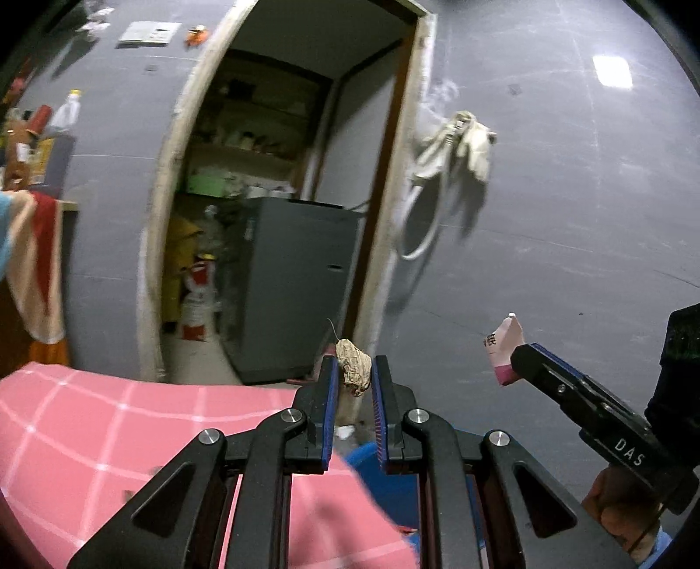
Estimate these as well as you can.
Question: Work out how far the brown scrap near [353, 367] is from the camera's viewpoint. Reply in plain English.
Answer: Roughly 4.6 inches from the viewpoint.

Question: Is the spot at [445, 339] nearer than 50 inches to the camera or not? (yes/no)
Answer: yes

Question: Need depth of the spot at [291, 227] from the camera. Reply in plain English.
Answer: Looks like 41.6 inches.

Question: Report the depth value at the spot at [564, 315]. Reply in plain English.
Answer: The depth is 19.6 inches.

